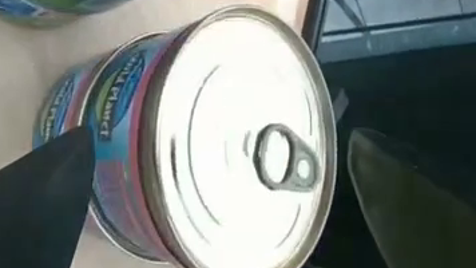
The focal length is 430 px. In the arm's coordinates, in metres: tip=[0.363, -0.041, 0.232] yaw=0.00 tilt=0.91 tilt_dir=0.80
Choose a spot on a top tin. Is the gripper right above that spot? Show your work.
Top tin: at (221, 152)
Spot straight below the gripper: (195, 150)
Error right in the picture ≈ 0.010 m
Error up in the picture ≈ 0.000 m
Picture right, in the arm's axes = (cos(yaw), sin(yaw)) = (cos(0.00), sin(0.00)) = (1.000, 0.000)
Picture up, in the arm's axes = (-sin(yaw), cos(yaw)) = (0.000, 1.000)
Move = error right × picture right + error up × picture up = 0.010 × (1.000, 0.000) + 0.000 × (0.000, 1.000) = (0.010, 0.000) m
Target = tip + move = (0.363, -0.041) + (0.010, 0.000) = (0.373, -0.041) m
Distance to move = √(0.010² + 0.000²) = 0.010 m
Lined up (within 0.02 m)? 0.010 < 0.02, so yes
